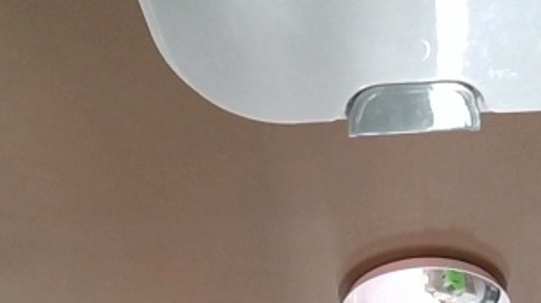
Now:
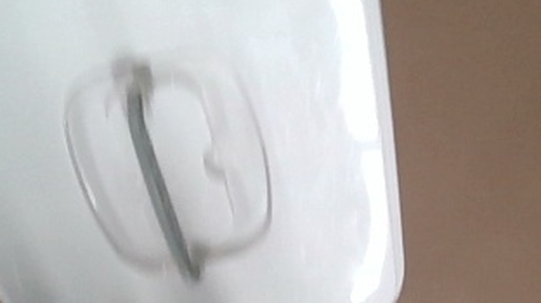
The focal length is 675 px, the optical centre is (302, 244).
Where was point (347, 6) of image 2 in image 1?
out of view
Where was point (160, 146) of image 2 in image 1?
out of view
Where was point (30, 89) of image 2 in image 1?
out of view
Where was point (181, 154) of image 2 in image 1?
out of view
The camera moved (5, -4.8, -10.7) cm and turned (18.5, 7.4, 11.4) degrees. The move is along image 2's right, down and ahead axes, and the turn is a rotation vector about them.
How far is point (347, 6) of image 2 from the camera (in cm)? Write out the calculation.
Match in image 1: out of view, so can't triangulate
Depth ≈ 32.1 cm
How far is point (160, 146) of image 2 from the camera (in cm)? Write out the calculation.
Match in image 1: out of view, so can't triangulate
Depth ≈ 34.4 cm
